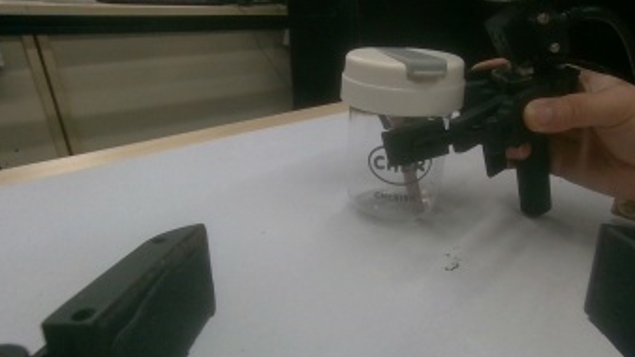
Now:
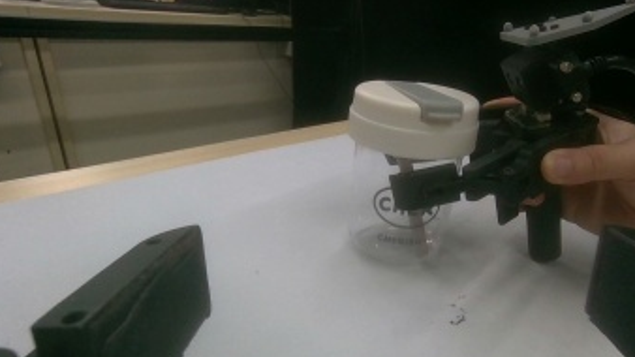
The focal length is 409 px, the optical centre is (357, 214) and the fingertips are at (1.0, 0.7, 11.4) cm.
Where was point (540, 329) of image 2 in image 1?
[530, 273]
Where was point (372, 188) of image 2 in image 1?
[367, 149]
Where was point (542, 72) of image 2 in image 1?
[522, 27]
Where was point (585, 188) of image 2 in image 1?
[570, 142]
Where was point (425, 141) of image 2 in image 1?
[412, 98]
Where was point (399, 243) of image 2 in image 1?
[394, 200]
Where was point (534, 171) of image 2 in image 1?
[516, 120]
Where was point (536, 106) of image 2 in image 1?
[518, 60]
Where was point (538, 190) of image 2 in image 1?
[522, 139]
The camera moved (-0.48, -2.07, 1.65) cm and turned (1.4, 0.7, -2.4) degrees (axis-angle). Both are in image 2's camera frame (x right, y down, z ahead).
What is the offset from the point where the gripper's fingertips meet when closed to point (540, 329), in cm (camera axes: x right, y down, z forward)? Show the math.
In image 1: (530, 273)
Lens distortion: small
Without the rotation = (530, 273) rotated by (-1.4, -0.7, 2.4) degrees = (522, 290)
Shift in y = 290 - 329 = -39 px
Pixels from centre = 290 - 214 = 76 px
Depth = (focal length * move down - pixels from centre * move ahead) / shift = (409 * (-2.07) - 76 * 1.65) / (-39) = (-846.63 - 125.4) / (-39) = -972.03 / (-39) = 24.9 cm
Right of the camera = (x - centre x) * depth / focal length = (540 - 357) * 24.9 / 409 = 11.1 cm
Down from the camera = (y - centre y) * depth / focal length = (329 - 214) * 24.9 / 409 = 7.0 cm
Offset = (right, down, depth) - fingertips = (11.1, 7.0, 24.9) - (1.0, 0.7, 11.4) = (10.1, 6.3, 13.5) cm
If I closed now, would that point be between the fingertips? no
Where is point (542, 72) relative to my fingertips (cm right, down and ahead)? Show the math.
In image 1: (522, 27)
Lens distortion: small
Without the rotation = (522, 27) rotated by (-1.4, -0.7, 2.4) degrees = (522, 47)
Shift in y = 47 - 72 = -25 px
Pixels from centre = 47 - 214 = -167 px
Depth = (focal length * move down - pixels from centre * move ahead) / shift = (409 * (-2.07) - (-167) * 1.65) / (-25) = (-846.63 - (-275.55)) / (-25) = -571.08 / (-25) = 22.8 cm
Right of the camera = (x - centre x) * depth / focal length = (542 - 357) * 22.8 / 409 = 10.3 cm
Down from the camera = (y - centre y) * depth / focal length = (72 - 214) * 22.8 / 409 = -7.9 cm
Offset = (right, down, depth) - fingertips = (10.3, -7.9, 22.8) - (1.0, 0.7, 11.4) = (9.3, -8.6, 11.4) cm
If I closed now, would that point be between the fingertips? no
